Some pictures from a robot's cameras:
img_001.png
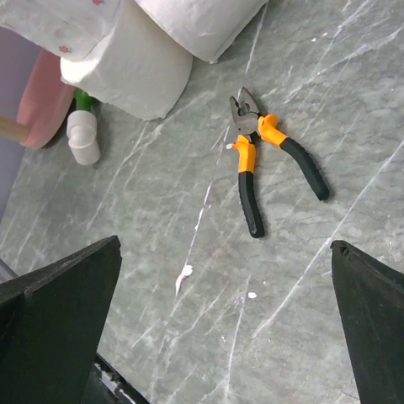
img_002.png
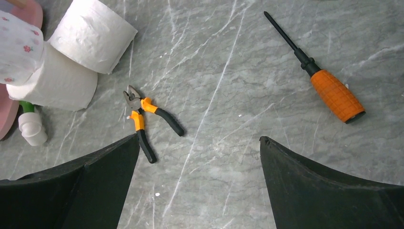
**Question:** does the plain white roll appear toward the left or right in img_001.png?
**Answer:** Left

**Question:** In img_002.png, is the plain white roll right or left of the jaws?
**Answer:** Left

